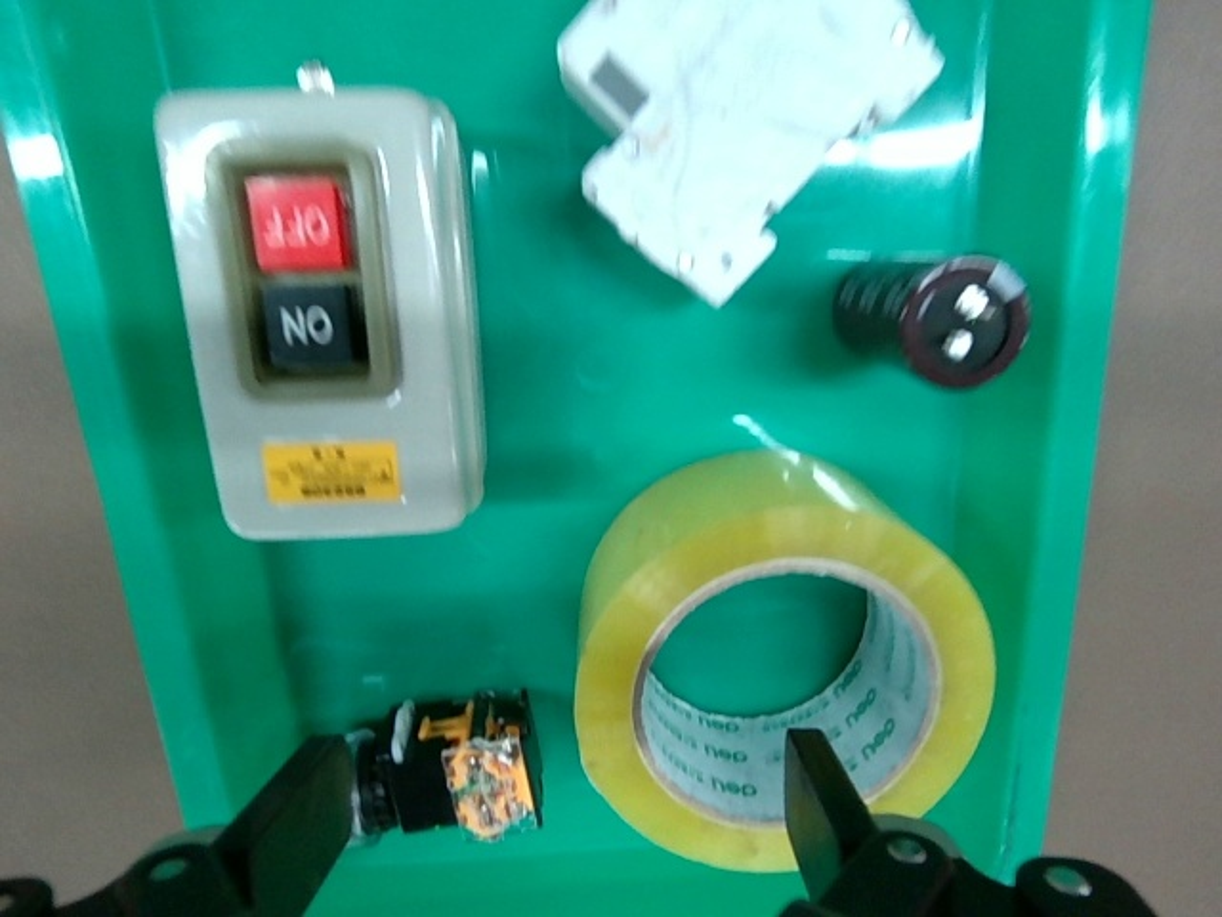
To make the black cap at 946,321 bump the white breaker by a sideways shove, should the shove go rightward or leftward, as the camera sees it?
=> leftward
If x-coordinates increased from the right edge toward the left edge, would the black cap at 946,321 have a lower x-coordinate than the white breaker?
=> yes
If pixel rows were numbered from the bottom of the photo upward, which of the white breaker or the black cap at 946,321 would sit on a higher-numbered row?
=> the white breaker
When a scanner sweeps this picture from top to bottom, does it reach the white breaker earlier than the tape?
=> yes
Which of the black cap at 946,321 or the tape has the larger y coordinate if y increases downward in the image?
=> the tape
